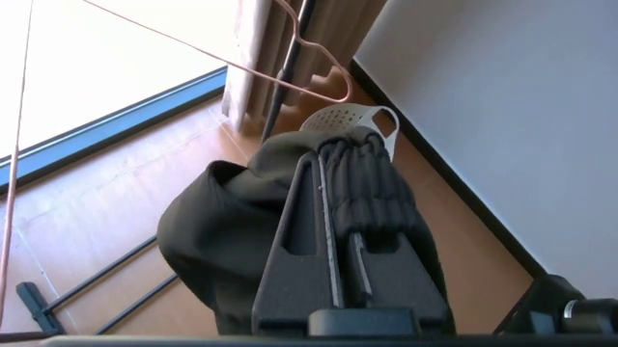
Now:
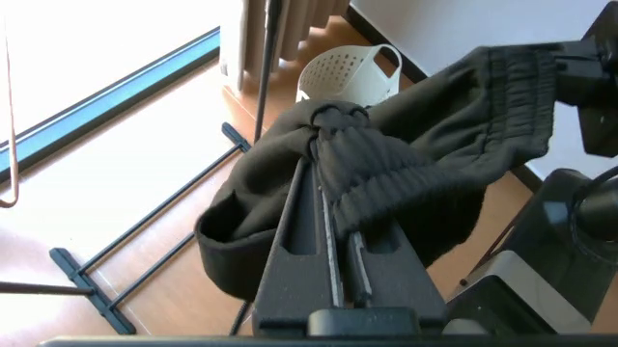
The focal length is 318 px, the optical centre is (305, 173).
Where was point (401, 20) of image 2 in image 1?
[400, 81]
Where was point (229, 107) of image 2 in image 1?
[225, 147]
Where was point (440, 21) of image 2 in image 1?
[438, 87]
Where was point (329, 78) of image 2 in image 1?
[328, 129]
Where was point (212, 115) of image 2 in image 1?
[206, 155]
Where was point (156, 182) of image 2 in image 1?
[142, 218]
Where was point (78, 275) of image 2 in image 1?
[43, 314]
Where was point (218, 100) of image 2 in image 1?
[215, 139]
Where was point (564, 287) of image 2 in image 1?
out of view
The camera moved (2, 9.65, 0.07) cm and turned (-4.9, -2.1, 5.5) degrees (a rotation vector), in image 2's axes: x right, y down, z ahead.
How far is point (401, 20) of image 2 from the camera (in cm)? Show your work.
Match in image 1: (400, 81)
Lens distortion: small
Corrected for the turn = (400, 81) rotated by (4.9, 2.1, -5.5) degrees = (405, 40)
Shift in y = 40 - 20 = 20 px
Pixels from centre = 40 - 173 = -133 px
Depth = (focal length * move down - pixels from centre * move ahead) / shift = (318 * 9.65 - (-133) * 0.07) / 20 = (3068.7 - (-9.31)) / 20 = 3078.01 / 20 = 153.9 cm
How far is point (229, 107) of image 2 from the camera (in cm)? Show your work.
Match in image 1: (225, 147)
Lens distortion: small
Corrected for the turn = (225, 147) rotated by (4.9, 2.1, -5.5) degrees = (233, 127)
Shift in y = 127 - 107 = 20 px
Pixels from centre = 127 - 173 = -46 px
Depth = (focal length * move down - pixels from centre * move ahead) / shift = (318 * 9.65 - (-46) * 0.07) / 20 = (3068.7 - (-3.22)) / 20 = 3071.92 / 20 = 153.6 cm
